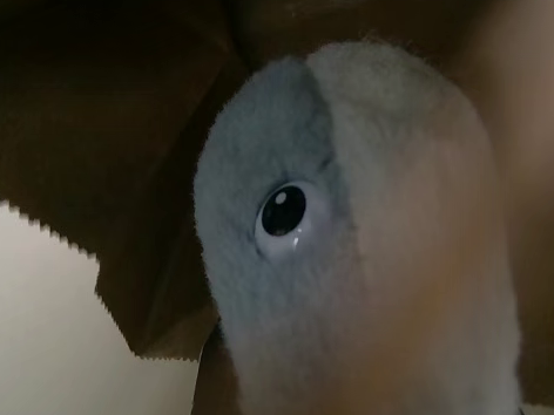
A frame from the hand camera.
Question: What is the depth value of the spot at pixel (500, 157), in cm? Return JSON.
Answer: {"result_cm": 6.2}

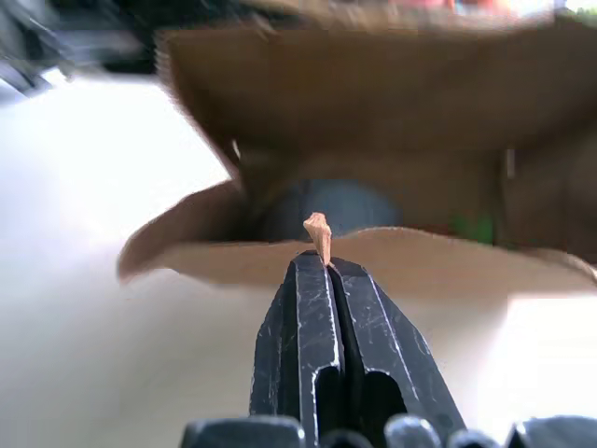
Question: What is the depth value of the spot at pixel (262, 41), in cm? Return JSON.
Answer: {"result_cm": 15.1}

